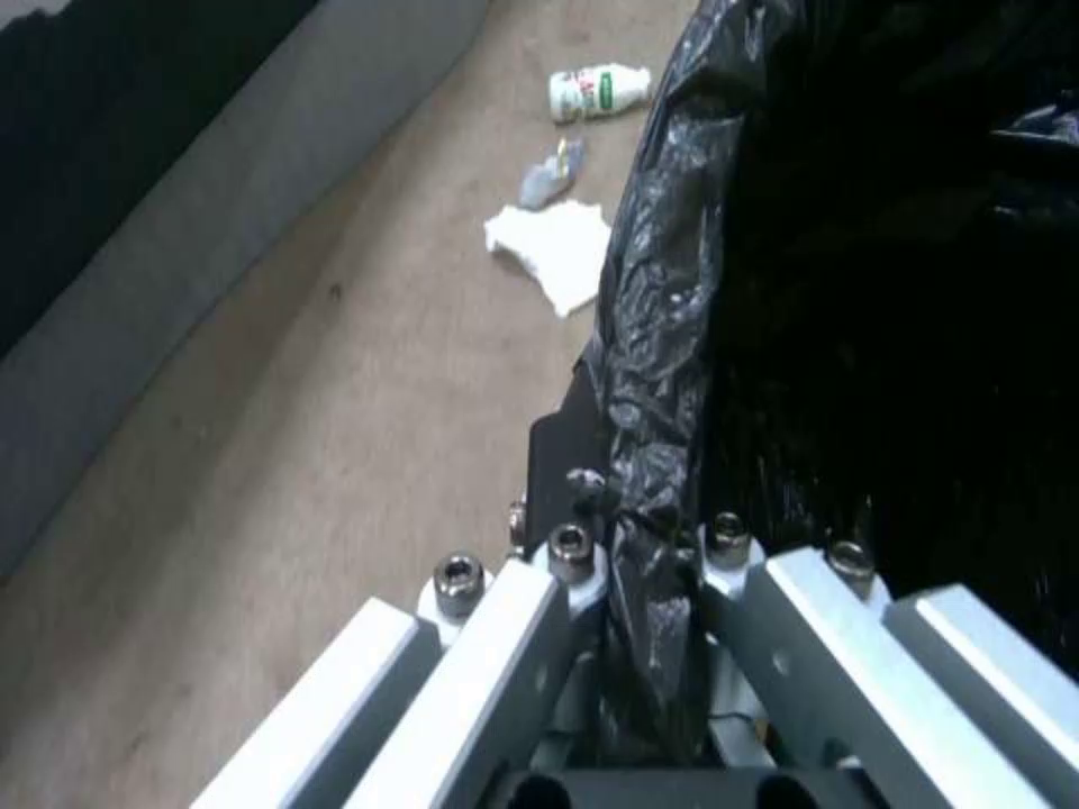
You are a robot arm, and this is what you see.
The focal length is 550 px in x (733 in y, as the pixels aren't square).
**What's the physical length of the bottle (millimeters)? No need to be exact.**
135

**Camera distance of the bottle (millimeters)? No need to be exact.**
724

